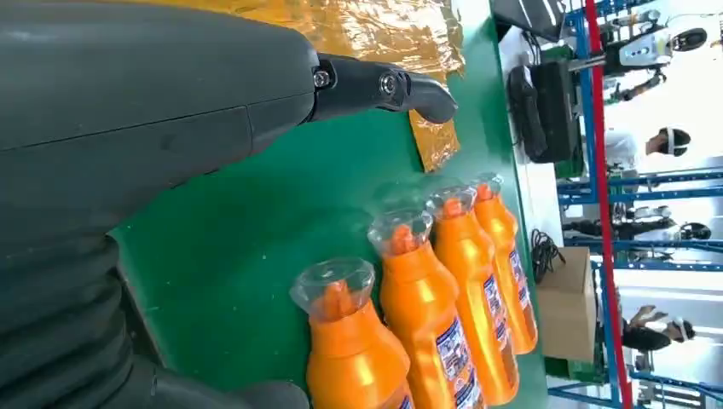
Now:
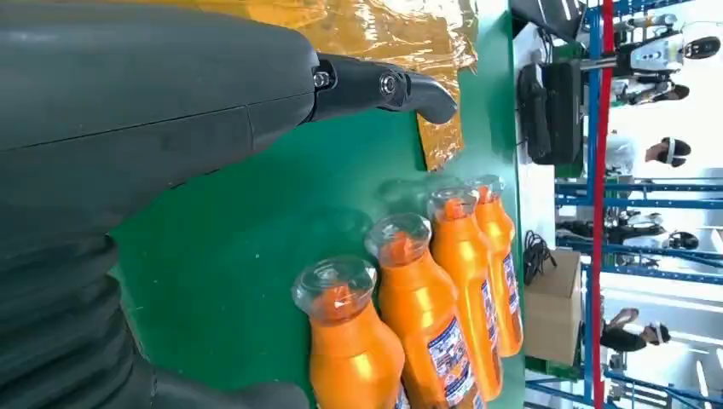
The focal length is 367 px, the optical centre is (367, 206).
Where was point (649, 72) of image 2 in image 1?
[639, 68]
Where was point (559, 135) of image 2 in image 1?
[554, 133]
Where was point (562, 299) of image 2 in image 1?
[574, 295]
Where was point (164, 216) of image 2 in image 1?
[172, 220]
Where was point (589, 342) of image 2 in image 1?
[610, 342]
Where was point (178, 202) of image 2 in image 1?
[185, 207]
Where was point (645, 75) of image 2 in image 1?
[636, 71]
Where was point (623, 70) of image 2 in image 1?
[613, 67]
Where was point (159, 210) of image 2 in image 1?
[167, 215]
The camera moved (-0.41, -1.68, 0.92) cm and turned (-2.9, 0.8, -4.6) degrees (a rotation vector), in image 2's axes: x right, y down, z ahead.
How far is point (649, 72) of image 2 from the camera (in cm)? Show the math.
Match in image 1: (639, 68)
Lens distortion: small
Without the rotation = (639, 68) rotated by (2.9, -0.8, 4.6) degrees = (647, 70)
Shift in x = 647 - 649 = -2 px, too small to triangulate
Depth: about 285.5 cm
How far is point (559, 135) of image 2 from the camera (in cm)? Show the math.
Match in image 1: (554, 133)
Lens distortion: small
Without the rotation = (554, 133) rotated by (2.9, -0.8, 4.6) degrees = (555, 129)
Shift in y = 129 - 135 = -6 px, too small to triangulate
Depth: about 87.3 cm
